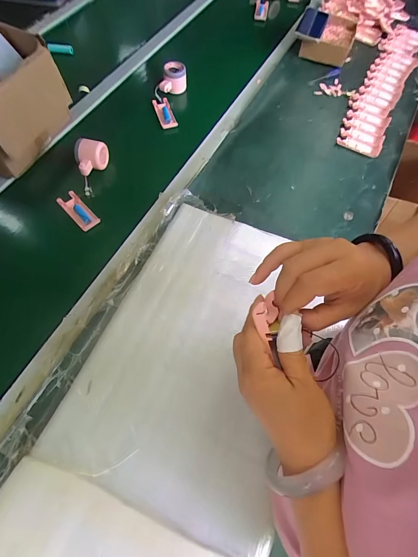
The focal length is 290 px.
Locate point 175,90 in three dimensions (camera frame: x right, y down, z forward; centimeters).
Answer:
(-9.0, -49.8, 75.8)

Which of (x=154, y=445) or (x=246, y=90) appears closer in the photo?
(x=154, y=445)

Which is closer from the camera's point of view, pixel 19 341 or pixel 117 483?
pixel 117 483

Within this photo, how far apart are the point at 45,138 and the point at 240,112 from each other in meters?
0.48

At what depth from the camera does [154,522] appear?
387 millimetres

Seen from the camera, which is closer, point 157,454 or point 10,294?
point 157,454

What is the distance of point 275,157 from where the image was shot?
70.3 cm

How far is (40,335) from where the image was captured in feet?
3.45

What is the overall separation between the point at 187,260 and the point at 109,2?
115.9 centimetres

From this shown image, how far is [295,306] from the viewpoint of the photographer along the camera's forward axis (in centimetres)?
23.5

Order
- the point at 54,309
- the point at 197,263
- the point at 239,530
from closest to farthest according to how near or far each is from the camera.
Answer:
the point at 239,530, the point at 197,263, the point at 54,309

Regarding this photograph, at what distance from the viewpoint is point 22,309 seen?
1.01m

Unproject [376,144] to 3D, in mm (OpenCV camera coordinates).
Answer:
(420, -335, 716)

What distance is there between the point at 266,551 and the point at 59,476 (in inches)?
11.79

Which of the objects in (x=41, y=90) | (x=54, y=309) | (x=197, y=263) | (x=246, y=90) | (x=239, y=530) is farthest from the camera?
(x=54, y=309)

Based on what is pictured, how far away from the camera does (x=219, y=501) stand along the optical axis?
0.41 m

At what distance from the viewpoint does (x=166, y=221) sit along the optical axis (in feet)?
1.90

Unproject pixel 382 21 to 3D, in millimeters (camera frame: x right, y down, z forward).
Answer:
(580, -860, 955)

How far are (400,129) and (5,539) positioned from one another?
112.4 cm

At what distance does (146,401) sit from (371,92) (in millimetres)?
974

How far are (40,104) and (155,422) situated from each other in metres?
0.74

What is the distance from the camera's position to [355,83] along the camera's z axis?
886 millimetres

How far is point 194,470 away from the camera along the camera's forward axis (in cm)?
42.4
